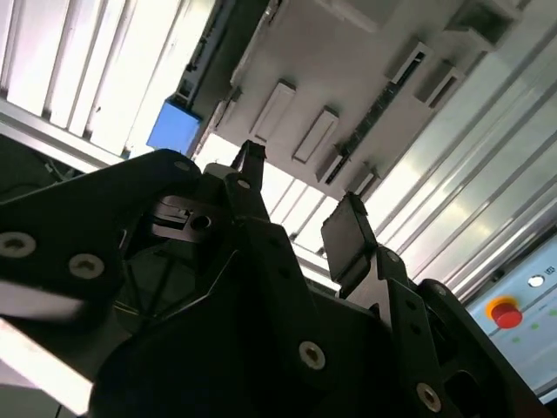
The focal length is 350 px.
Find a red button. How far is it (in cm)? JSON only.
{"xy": [507, 317], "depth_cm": 38.8}
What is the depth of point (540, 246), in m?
0.374
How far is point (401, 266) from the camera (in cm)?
11.8
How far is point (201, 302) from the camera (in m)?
0.073
